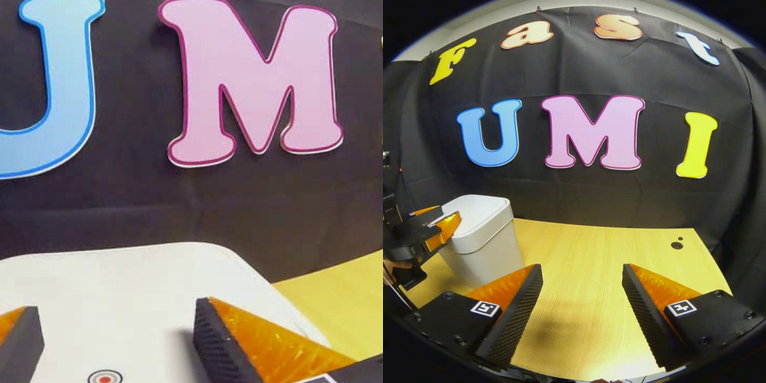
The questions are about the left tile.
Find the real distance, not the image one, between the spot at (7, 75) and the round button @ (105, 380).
Looks like 45.6 cm.
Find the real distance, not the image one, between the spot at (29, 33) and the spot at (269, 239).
Looks like 60.4 cm.
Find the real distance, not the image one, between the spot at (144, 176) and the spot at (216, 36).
Looks like 28.5 cm.
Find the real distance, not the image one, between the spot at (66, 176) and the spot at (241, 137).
Looks like 30.0 cm.
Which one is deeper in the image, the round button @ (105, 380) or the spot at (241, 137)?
I think the spot at (241, 137).
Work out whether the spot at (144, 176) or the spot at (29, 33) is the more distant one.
The spot at (144, 176) is further away.
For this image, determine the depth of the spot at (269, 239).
Maybe 67.5 cm.
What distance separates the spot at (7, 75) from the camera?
The camera is 40.1 cm from the spot at (7, 75).
